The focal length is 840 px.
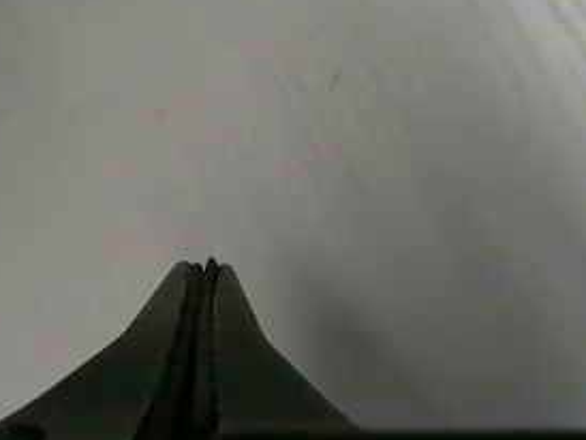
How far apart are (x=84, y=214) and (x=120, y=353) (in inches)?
6.33

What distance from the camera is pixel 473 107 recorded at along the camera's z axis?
0.706 ft

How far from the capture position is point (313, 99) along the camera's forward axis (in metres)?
0.23

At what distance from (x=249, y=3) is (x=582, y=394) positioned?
0.14m

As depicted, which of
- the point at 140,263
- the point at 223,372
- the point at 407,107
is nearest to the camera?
the point at 223,372

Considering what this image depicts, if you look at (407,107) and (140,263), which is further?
(140,263)

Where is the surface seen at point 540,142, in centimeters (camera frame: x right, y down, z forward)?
(6.1, -2.0, 21.1)

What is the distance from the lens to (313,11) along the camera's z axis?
0.23 meters

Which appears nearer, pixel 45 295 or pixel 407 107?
pixel 407 107

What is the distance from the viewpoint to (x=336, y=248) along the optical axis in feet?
0.76

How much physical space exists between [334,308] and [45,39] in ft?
0.39

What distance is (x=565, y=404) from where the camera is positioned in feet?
0.71

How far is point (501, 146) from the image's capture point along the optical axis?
21.4 cm

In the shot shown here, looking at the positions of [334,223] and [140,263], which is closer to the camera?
[334,223]

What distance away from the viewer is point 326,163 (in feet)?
0.75

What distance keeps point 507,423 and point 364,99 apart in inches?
3.63

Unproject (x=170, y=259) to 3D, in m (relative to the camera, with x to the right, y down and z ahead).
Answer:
(-0.037, 0.012, 0.247)

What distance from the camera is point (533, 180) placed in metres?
0.21

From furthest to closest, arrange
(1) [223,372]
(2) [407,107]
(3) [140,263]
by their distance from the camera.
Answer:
(3) [140,263] > (2) [407,107] > (1) [223,372]

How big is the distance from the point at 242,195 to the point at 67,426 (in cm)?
16.2

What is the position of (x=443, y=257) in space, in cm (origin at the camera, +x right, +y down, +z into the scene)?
(3.9, 1.0, 22.2)

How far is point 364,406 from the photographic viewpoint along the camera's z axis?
23.3 centimetres
